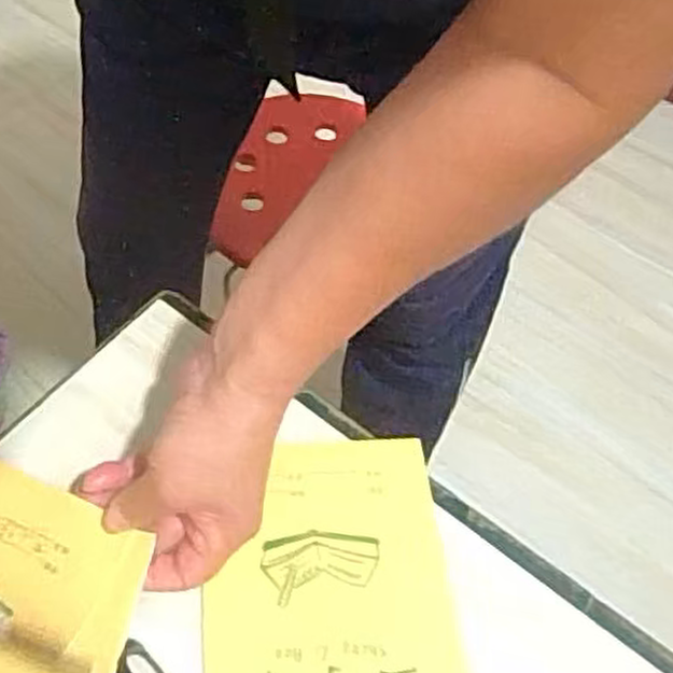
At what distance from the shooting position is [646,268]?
142.9cm

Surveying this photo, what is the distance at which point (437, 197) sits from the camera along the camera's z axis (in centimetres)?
30.0

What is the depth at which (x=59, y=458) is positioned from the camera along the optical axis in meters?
0.464

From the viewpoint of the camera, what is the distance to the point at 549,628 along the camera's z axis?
57.7cm

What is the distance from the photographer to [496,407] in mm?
1215

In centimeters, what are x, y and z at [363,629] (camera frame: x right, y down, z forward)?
(1.1, 14.4, 43.8)

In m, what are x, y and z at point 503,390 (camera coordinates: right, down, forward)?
(0.239, 0.071, 1.249)

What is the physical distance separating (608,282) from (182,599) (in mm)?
1149

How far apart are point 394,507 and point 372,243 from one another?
20.2cm

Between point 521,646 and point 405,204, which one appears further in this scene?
point 521,646

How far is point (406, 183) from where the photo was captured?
301 mm

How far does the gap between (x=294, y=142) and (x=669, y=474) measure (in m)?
0.703

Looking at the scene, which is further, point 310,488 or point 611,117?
point 310,488

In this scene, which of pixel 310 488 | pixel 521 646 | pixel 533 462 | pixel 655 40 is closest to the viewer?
pixel 655 40

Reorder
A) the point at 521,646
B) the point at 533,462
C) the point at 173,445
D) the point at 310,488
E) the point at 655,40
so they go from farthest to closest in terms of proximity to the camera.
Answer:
the point at 533,462
the point at 521,646
the point at 310,488
the point at 173,445
the point at 655,40

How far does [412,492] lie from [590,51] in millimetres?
282

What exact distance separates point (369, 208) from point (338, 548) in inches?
8.47

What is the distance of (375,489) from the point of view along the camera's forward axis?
476 mm

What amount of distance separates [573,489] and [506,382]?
171mm

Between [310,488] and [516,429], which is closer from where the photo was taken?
[310,488]

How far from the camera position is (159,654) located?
41.4 centimetres

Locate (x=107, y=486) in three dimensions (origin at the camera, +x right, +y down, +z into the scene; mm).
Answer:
(-118, 74, 416)

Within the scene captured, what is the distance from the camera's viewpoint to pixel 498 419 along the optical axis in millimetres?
1210
